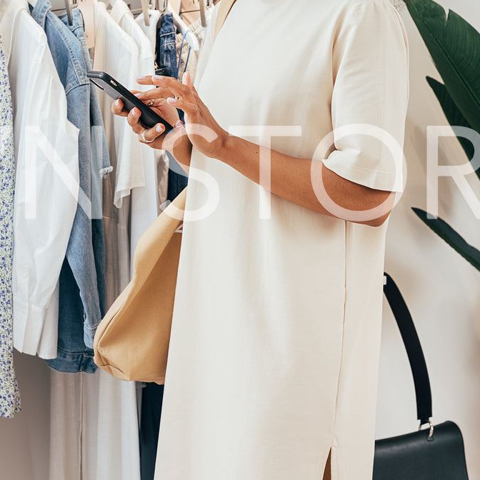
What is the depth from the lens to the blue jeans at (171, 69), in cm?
154.7
